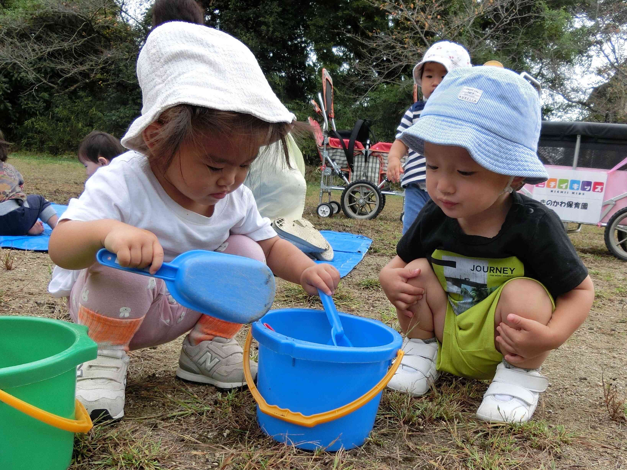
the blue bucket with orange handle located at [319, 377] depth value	100.5 centimetres
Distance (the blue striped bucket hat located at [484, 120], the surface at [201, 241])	44.3 centimetres
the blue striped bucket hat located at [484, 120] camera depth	113.2 centimetres
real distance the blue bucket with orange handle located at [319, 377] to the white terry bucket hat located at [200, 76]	41.7 centimetres
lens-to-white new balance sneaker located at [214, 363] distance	119.7 centimetres
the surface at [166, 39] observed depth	109.9 centimetres
